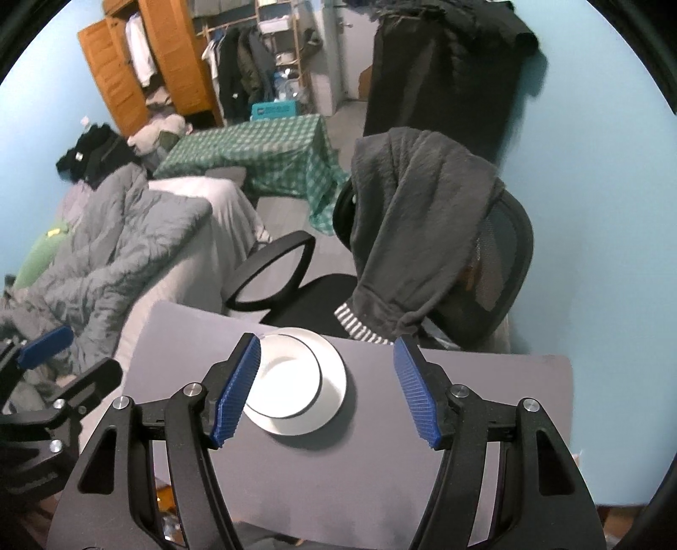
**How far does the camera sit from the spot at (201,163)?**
1.38 m

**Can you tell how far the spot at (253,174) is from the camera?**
1.47 m

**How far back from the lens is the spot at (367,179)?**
0.47 m

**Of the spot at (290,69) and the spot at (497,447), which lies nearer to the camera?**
the spot at (497,447)

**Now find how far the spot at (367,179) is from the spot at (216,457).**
0.59 m

